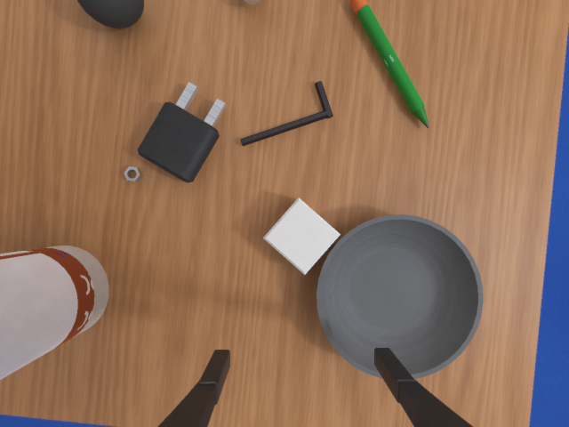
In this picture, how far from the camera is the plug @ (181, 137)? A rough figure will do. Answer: about 181 mm
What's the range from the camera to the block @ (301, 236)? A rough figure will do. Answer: about 173 mm
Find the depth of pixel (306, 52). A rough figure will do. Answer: about 195 mm
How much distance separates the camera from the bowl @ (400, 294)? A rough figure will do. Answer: about 190 mm
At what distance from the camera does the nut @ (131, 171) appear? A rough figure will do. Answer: about 194 mm
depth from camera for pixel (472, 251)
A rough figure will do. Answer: about 194 mm
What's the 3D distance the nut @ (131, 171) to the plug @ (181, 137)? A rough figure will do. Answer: about 47 mm
